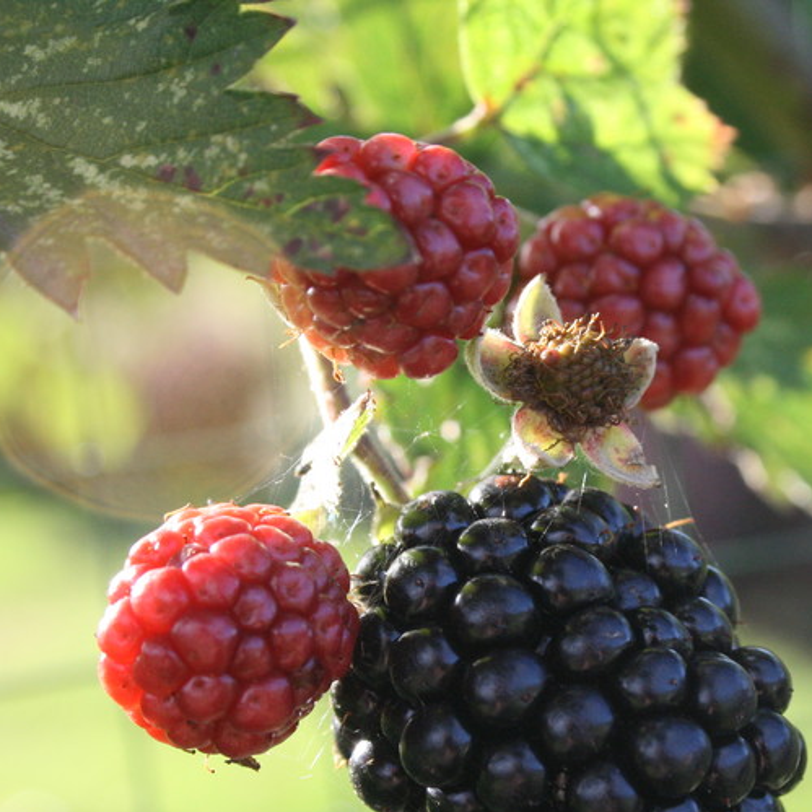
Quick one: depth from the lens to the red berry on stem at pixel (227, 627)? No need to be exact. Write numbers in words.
Ten centimetres.

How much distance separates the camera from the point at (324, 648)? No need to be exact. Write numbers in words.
Eleven centimetres.

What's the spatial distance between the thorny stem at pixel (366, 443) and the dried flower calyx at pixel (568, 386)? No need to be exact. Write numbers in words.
One centimetre.

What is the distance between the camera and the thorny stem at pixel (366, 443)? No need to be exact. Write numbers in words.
Eleven centimetres.

